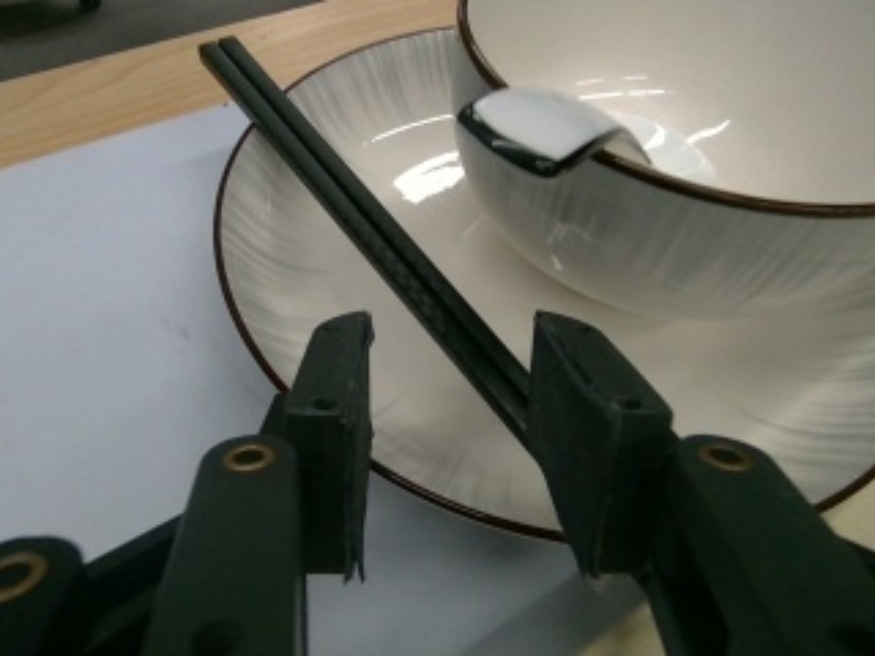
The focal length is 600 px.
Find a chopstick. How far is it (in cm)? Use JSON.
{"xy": [433, 299], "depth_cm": 12.6}
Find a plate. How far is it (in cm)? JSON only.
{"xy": [802, 381], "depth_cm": 14.4}
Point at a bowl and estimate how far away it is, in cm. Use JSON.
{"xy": [791, 102], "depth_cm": 15.6}
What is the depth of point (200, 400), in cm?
15.3
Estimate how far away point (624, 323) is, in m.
0.163
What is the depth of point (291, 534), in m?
0.057
